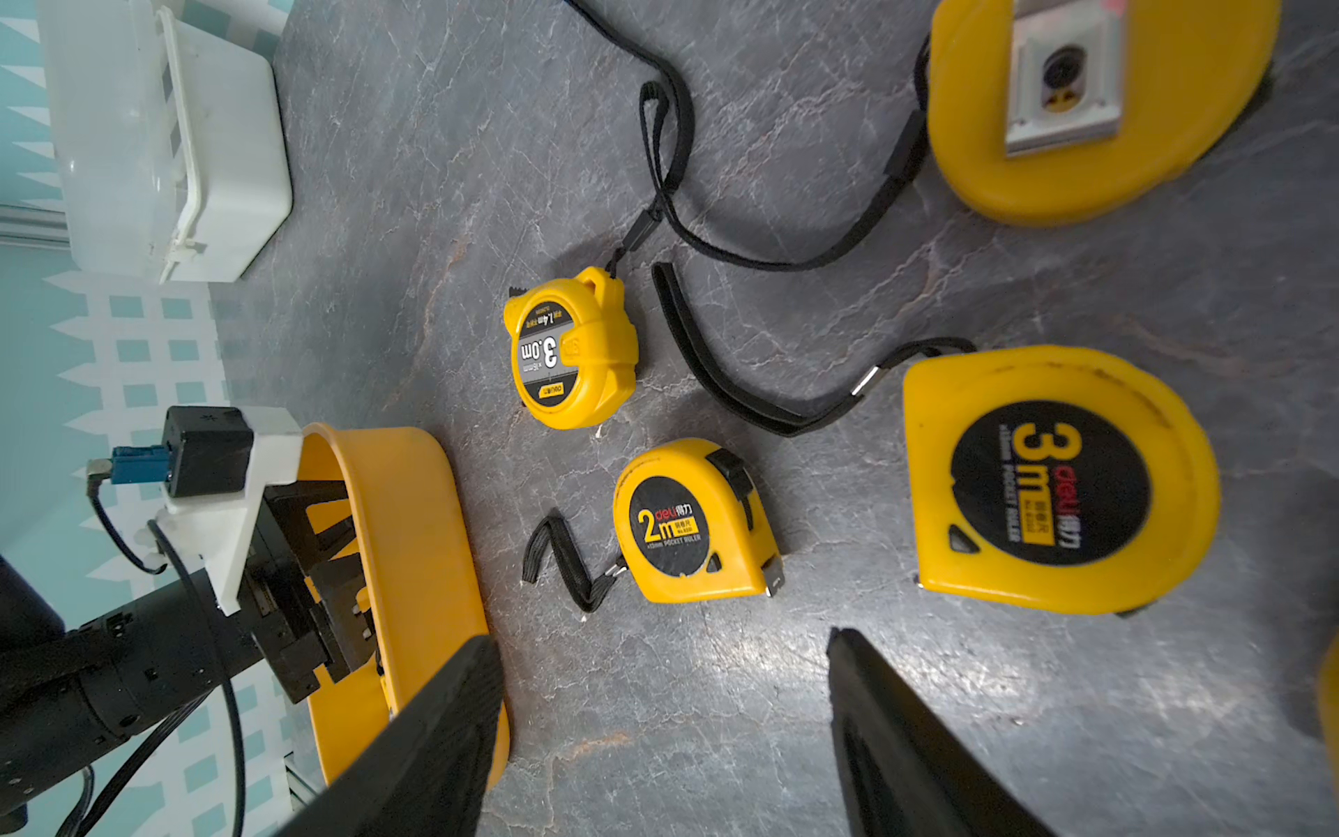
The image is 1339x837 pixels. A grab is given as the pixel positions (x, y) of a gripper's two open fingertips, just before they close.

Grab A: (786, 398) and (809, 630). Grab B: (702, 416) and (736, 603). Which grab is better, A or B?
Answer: B

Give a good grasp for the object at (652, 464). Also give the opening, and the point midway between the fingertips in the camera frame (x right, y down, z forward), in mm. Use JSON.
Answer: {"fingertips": [[687, 402], [718, 619]], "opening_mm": 81, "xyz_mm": [17, 39, 184]}

